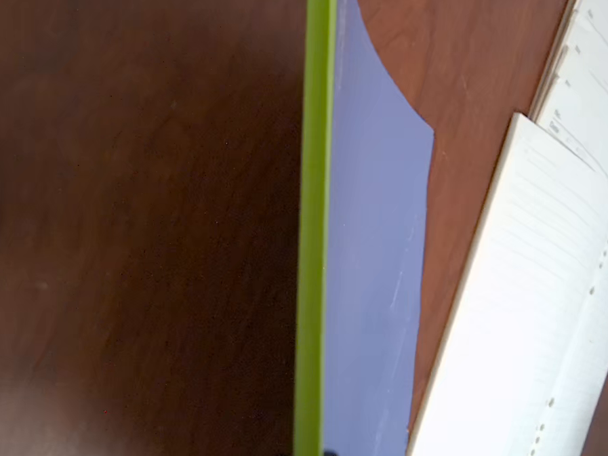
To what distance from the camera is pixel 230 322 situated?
171 mm

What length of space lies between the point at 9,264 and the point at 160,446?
0.079 metres

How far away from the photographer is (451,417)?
0.281m

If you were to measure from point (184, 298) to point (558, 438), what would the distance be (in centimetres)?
38.4

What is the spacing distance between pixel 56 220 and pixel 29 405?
5.1 cm

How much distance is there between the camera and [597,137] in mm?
327

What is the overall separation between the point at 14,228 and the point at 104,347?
44 mm

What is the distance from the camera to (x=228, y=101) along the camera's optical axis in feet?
0.511

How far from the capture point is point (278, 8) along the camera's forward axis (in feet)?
0.530

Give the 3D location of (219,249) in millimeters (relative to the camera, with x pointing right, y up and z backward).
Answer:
(-30, -7, -163)

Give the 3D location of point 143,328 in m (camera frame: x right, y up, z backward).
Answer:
(-0.052, -0.030, -0.151)

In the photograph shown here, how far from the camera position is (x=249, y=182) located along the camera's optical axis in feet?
0.545

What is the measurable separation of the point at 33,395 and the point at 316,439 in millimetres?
101

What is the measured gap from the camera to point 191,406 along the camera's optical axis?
6.58 inches

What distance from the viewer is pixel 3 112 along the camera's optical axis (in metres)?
0.117

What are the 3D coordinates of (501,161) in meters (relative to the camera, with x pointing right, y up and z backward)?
(0.118, 0.037, -0.271)

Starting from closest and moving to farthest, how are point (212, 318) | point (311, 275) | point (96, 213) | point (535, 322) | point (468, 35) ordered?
point (311, 275) < point (96, 213) < point (212, 318) < point (468, 35) < point (535, 322)

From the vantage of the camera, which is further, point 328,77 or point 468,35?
point 468,35

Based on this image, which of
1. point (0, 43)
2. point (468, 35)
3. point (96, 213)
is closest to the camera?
point (0, 43)

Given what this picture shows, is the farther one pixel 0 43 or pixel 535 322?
pixel 535 322

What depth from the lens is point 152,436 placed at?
6.29 inches

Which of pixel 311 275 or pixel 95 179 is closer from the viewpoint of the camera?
pixel 311 275

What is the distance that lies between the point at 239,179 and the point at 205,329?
0.170 feet
